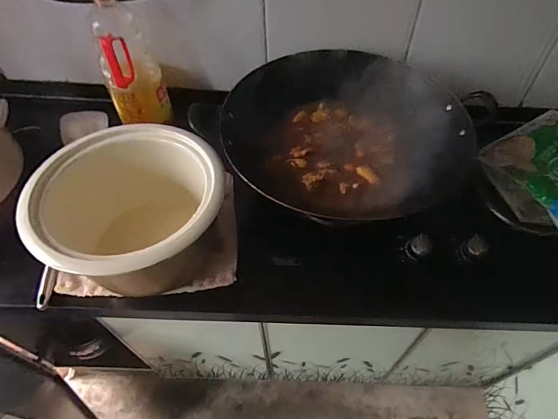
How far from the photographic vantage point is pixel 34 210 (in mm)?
574

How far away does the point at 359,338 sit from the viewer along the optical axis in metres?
1.066

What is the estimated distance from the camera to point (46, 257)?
1.757 ft

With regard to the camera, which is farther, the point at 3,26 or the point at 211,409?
the point at 211,409

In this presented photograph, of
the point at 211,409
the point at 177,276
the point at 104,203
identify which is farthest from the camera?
the point at 211,409

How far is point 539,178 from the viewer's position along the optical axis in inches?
27.12

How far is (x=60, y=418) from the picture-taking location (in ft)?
3.712

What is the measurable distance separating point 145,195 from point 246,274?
0.262 m

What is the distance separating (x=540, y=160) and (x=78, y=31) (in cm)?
101.9

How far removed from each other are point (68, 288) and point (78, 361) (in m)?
0.709

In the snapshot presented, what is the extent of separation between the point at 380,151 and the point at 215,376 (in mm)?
849

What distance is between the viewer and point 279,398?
1.288 m

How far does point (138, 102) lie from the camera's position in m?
0.832

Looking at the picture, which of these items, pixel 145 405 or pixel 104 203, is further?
pixel 145 405

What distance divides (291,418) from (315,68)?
1.100 metres

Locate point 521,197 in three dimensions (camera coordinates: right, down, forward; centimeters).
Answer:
(46.7, -2.2, 69.3)

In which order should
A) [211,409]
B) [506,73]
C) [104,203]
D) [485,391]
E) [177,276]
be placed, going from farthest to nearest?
[211,409], [485,391], [506,73], [104,203], [177,276]

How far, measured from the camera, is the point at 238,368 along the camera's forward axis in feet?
3.721

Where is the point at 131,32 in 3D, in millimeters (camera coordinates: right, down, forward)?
(-282, -345, 799)

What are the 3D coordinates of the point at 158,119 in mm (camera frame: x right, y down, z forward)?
(-253, -192, 866)

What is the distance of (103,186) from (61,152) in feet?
0.311

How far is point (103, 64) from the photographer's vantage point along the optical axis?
0.804m

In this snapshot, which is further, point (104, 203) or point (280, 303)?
point (280, 303)
